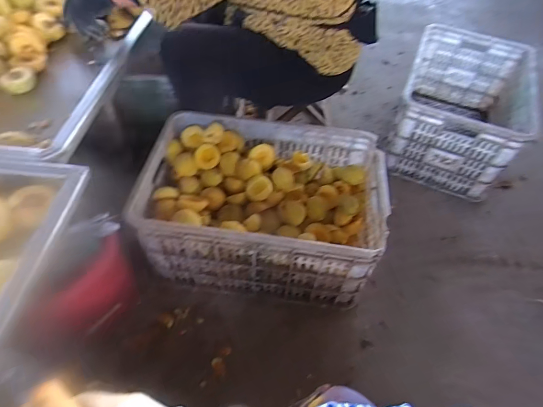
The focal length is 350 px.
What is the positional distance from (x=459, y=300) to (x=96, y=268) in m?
0.866

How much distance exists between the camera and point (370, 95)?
147.7 centimetres

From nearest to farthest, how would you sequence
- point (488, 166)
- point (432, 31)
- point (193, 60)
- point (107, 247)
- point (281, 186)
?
point (107, 247) < point (281, 186) < point (193, 60) < point (488, 166) < point (432, 31)

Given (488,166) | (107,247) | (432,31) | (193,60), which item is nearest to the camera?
(107,247)

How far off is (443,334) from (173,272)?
0.727 m

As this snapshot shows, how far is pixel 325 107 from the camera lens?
1.433 meters

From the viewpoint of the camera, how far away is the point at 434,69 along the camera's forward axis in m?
1.321

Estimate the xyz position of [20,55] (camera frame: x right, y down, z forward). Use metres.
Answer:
(-0.515, -0.303, 0.736)

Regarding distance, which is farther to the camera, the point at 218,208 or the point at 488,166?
the point at 488,166

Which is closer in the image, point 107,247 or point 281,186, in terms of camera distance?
point 107,247

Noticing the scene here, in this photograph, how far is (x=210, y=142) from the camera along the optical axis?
847 mm

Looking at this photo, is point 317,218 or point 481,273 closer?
point 317,218

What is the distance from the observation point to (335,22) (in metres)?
0.839

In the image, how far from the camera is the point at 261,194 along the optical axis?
0.823 m

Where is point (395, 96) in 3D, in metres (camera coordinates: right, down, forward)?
(0.515, -0.442, 1.450)

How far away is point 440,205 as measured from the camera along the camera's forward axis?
125.1 cm

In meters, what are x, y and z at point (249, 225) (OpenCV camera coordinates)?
(-0.048, 0.050, 0.786)

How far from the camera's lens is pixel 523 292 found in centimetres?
97.5

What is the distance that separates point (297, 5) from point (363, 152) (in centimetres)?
38.1

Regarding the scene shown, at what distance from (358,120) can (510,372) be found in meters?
0.927

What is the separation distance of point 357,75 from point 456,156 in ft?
1.944

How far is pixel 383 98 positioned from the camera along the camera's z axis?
146.4cm

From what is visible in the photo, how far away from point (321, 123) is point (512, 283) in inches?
31.20
